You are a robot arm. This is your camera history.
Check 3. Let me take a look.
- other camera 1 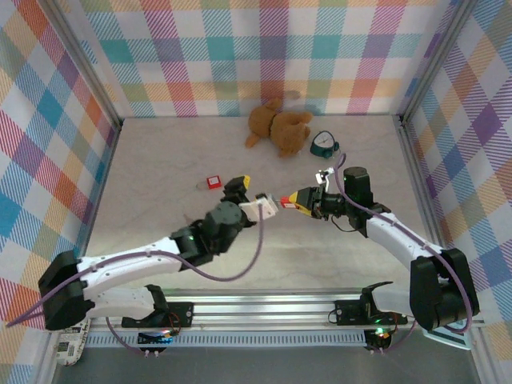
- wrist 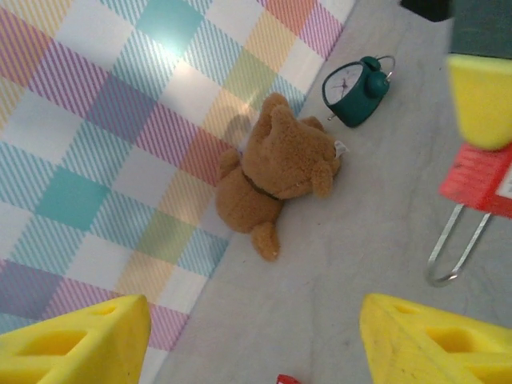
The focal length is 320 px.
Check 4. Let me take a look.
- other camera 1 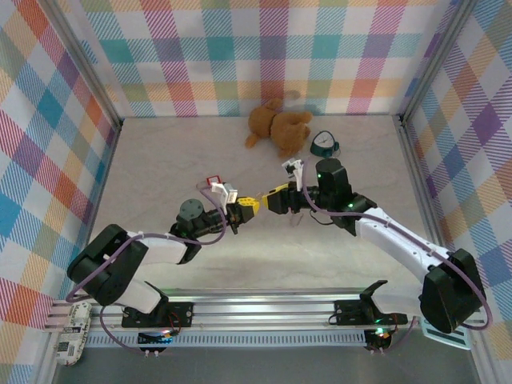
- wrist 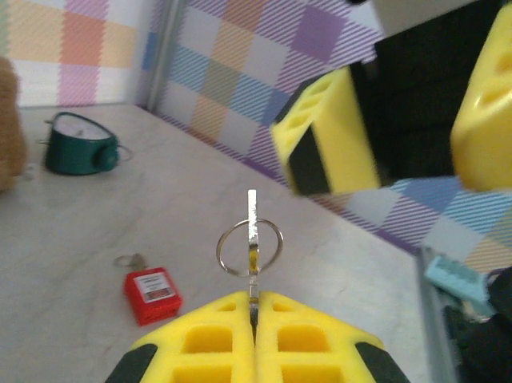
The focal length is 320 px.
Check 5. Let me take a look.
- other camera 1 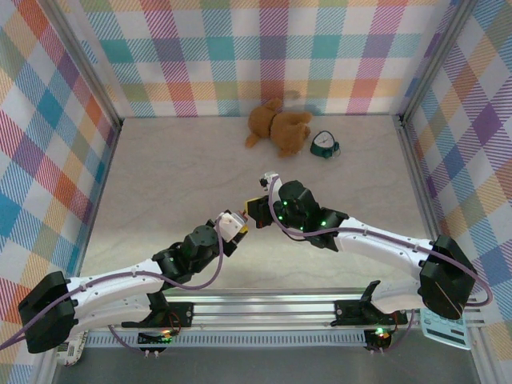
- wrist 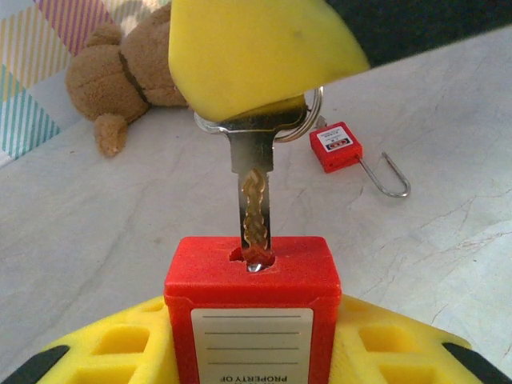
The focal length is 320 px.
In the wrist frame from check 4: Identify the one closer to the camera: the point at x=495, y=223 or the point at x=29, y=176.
point at x=29, y=176
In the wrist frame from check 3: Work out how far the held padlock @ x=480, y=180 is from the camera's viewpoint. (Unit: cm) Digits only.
12.5
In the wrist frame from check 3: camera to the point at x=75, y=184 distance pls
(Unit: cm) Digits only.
52.7
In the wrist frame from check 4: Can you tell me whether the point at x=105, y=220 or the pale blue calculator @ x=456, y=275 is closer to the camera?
point at x=105, y=220
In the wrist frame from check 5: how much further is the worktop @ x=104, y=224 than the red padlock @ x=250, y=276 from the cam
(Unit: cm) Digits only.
28.2
